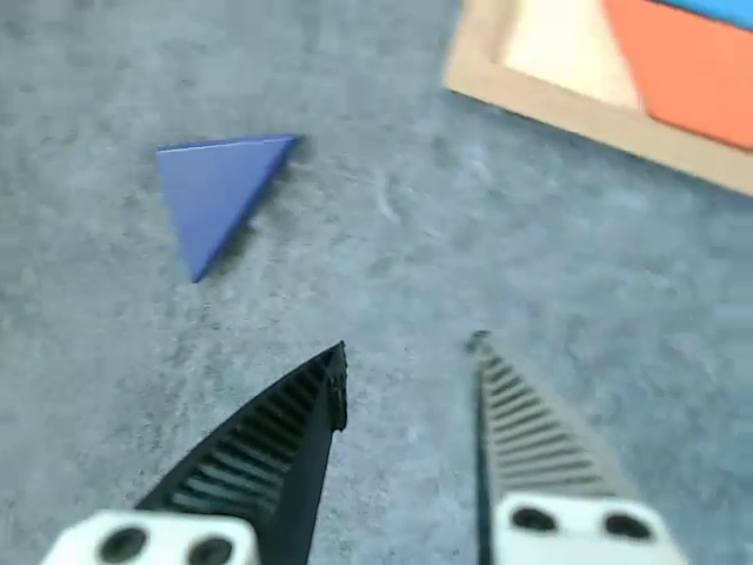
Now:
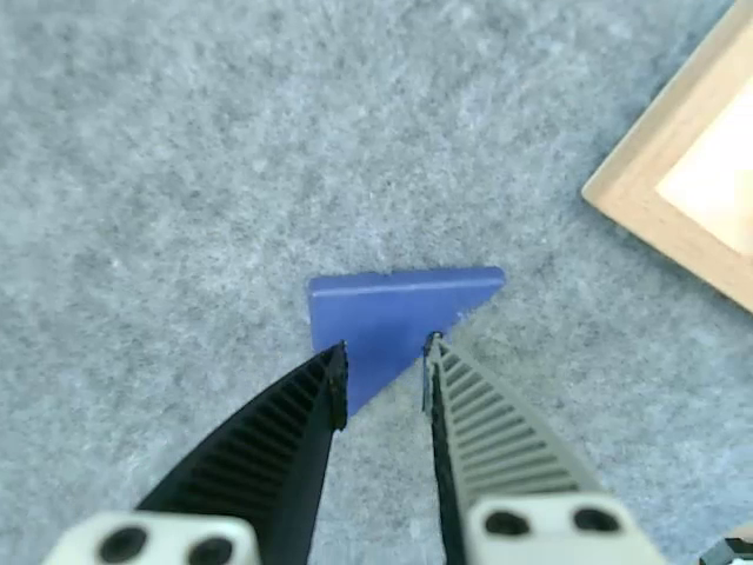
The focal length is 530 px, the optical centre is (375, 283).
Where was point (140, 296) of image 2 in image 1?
[167, 224]
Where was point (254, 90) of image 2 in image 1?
[200, 63]
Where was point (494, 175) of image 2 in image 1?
[376, 87]
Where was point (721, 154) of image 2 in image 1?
[561, 23]
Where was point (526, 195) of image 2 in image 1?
[407, 98]
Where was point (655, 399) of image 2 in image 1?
[614, 282]
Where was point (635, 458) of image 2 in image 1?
[623, 354]
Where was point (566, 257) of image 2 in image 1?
[462, 146]
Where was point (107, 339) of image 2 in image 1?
[155, 260]
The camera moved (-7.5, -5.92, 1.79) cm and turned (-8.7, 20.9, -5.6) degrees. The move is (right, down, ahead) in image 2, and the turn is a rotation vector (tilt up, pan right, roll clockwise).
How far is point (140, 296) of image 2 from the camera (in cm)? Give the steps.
Same point in image 1: (167, 224)
Lens distortion: small
With the camera's turn undone = (167, 224) rotated by (8.7, -20.9, 5.6) degrees = (-108, 75)
Shift in x = -108 − 140 = -248 px
Pixels from centre = -108 − 375 = -483 px
Depth = (focal length × move right − pixels from centre × move ahead) / shift = (530 × (-7.5) − (-483) × 1.79) / (-248) = (-3975 − (-864.57)) / (-248) = -3110.43 / (-248) = 12.5 cm
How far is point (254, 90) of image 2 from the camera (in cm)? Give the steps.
Same point in image 1: (200, 63)
Lens distortion: small
With the camera's turn undone = (200, 63) rotated by (8.7, -20.9, 5.6) degrees = (-52, -139)
Shift in x = -52 − 254 = -306 px
Pixels from centre = -52 − 375 = -427 px
Depth = (focal length × move right − pixels from centre × move ahead) / shift = (530 × (-7.5) − (-427) × 1.79) / (-306) = (-3975 − (-764.33)) / (-306) = -3210.67 / (-306) = 10.5 cm
